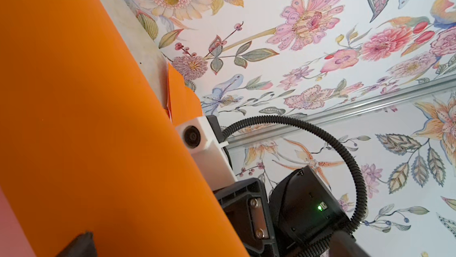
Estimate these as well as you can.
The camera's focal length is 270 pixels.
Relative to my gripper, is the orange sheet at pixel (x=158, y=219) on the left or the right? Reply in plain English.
In the photo, the orange sheet at pixel (x=158, y=219) is found to the left of the gripper.
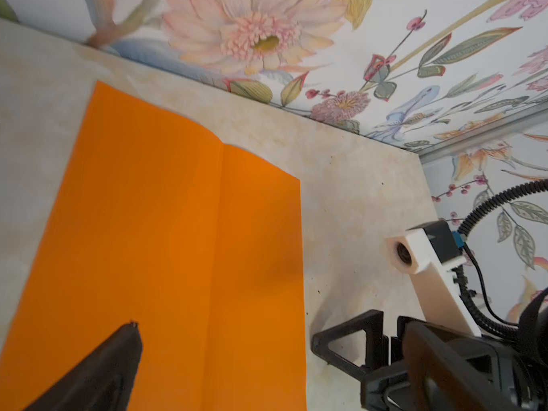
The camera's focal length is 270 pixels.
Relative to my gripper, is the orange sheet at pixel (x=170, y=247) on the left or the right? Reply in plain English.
In the photo, the orange sheet at pixel (x=170, y=247) is found to the left of the gripper.
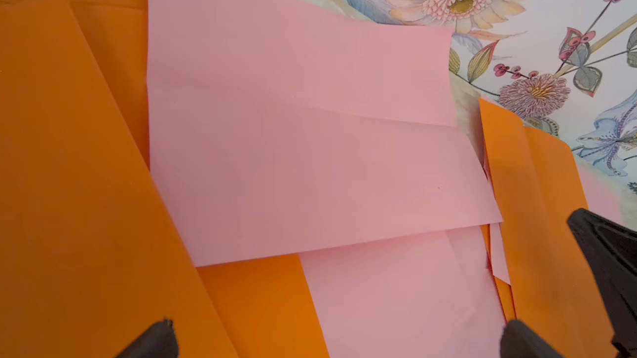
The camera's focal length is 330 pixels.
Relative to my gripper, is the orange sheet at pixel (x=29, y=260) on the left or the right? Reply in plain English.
In the photo, the orange sheet at pixel (x=29, y=260) is found to the left of the gripper.
